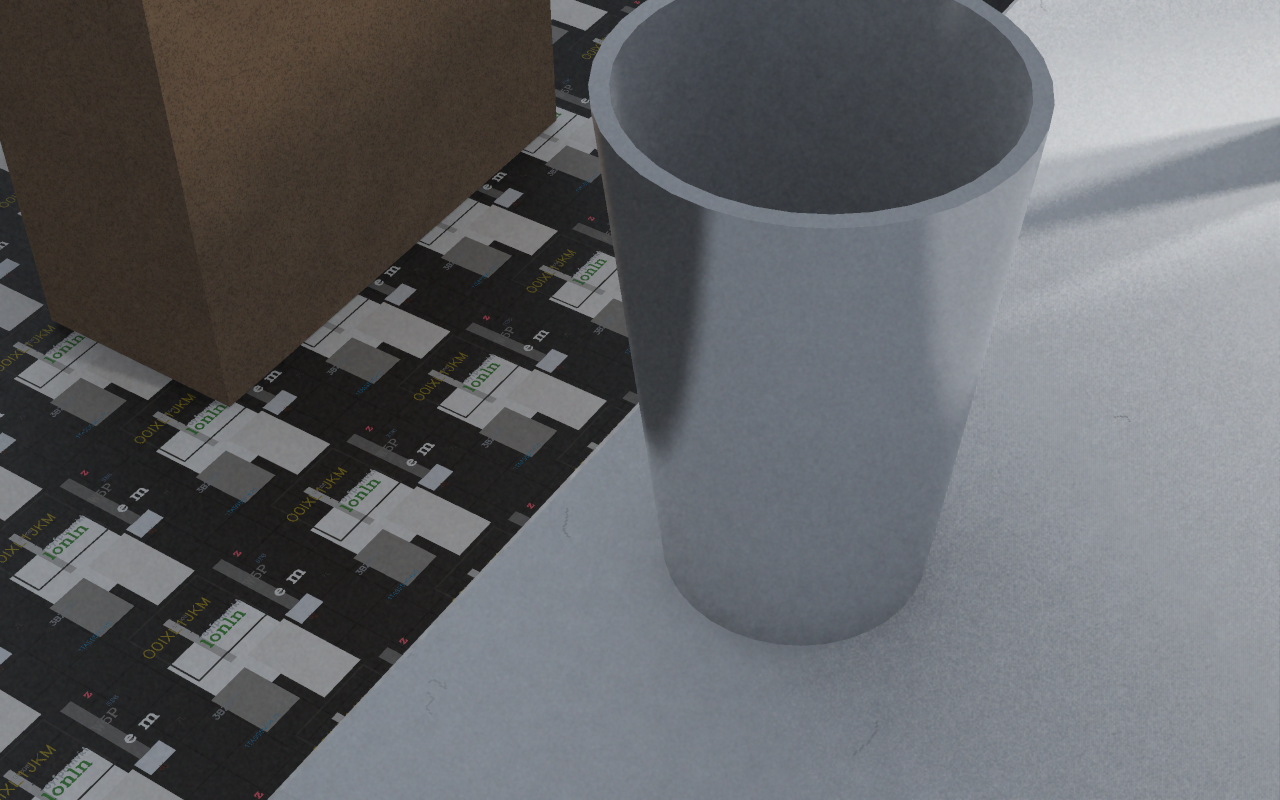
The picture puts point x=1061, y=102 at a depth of 45 centimetres.
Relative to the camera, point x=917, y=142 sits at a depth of 32 centimetres.
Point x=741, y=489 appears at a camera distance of 31 centimetres.
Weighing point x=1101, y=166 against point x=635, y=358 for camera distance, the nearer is point x=635, y=358.
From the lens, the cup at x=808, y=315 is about 28 centimetres away.
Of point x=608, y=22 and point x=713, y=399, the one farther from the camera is point x=608, y=22.
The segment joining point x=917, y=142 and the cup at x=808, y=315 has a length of 6 centimetres.
